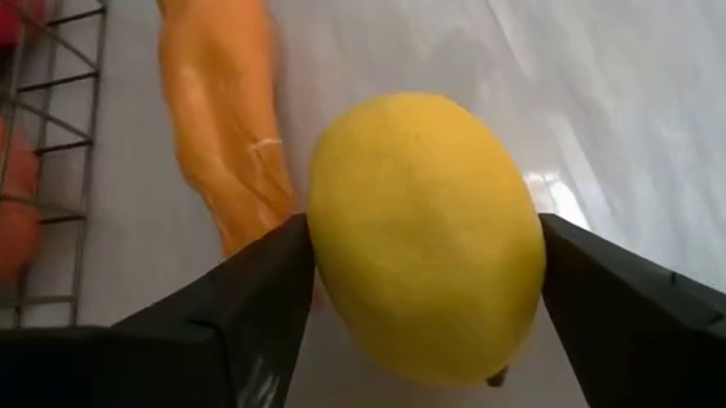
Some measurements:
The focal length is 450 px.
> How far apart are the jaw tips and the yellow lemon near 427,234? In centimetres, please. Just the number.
2.5
